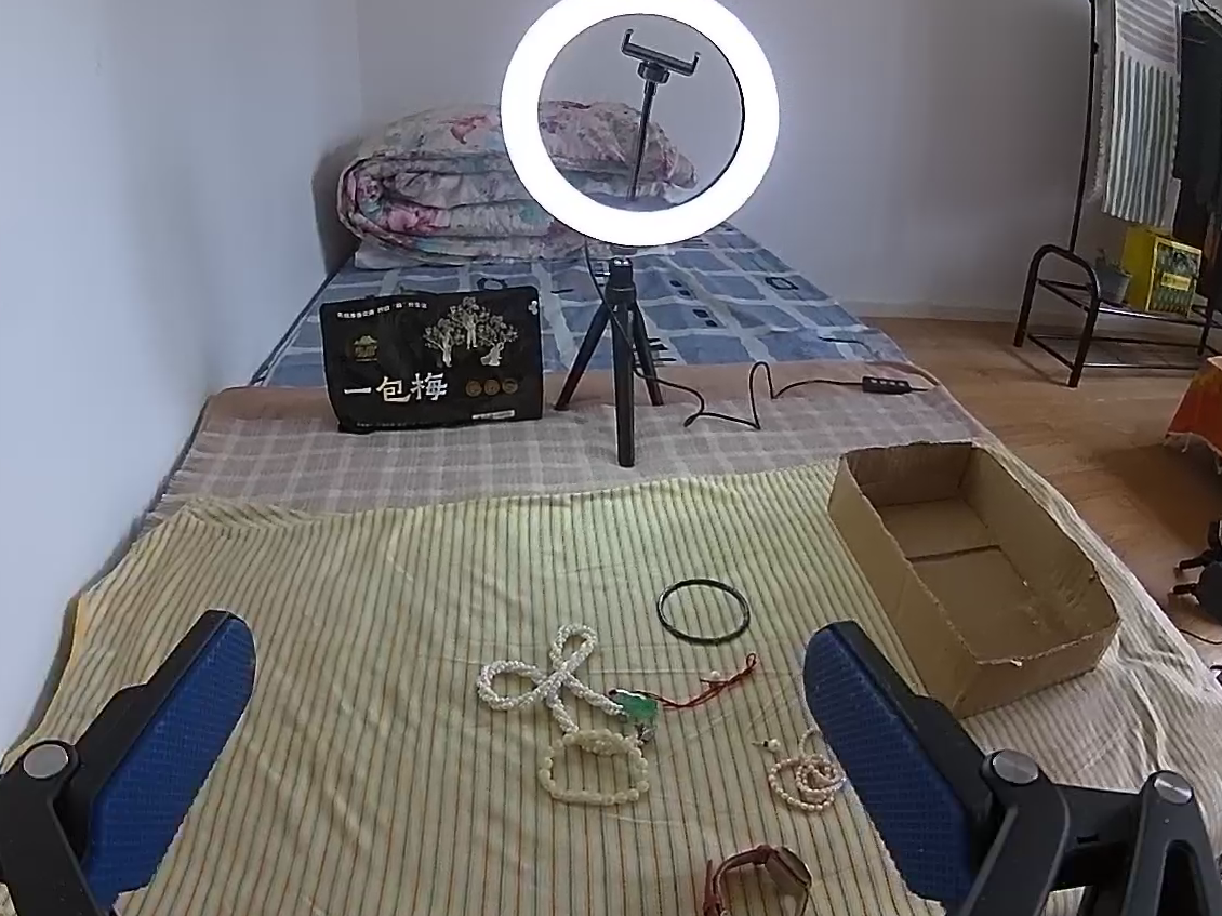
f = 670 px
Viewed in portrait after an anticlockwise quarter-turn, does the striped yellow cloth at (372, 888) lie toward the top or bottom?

bottom

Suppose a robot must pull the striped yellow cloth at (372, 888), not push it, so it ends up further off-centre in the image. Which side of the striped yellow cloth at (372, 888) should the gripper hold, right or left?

left

